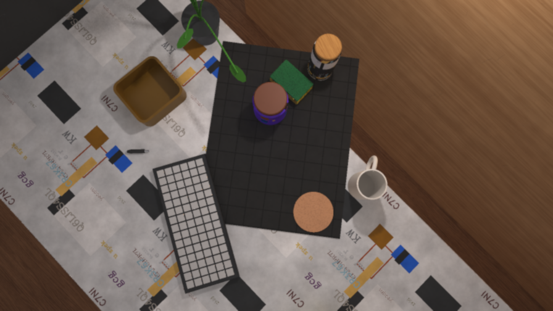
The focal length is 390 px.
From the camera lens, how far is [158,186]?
91.6 cm

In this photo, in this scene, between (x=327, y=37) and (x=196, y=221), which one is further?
(x=196, y=221)

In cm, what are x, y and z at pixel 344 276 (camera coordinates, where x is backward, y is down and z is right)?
(-91.5, 28.7, 16.1)

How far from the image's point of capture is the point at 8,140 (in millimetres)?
939

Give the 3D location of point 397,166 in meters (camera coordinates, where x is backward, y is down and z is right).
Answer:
(-1.772, 0.049, 0.556)

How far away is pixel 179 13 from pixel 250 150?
15.56 inches

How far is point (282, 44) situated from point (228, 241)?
1.131 meters

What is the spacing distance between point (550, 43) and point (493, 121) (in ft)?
1.057

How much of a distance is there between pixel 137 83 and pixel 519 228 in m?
1.282

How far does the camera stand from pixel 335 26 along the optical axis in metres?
1.242

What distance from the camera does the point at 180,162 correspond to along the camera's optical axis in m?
0.923

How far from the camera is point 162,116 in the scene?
941 millimetres

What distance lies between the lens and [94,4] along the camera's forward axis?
3.222ft

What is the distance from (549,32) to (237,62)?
0.643 metres

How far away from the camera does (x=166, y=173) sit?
3.008ft

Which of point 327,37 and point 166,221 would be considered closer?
point 327,37

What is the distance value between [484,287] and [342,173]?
0.428 meters

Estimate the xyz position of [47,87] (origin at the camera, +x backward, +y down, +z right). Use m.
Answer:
(-0.955, -0.167, -0.566)

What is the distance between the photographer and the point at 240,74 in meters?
0.775

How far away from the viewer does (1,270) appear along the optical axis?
169.0cm
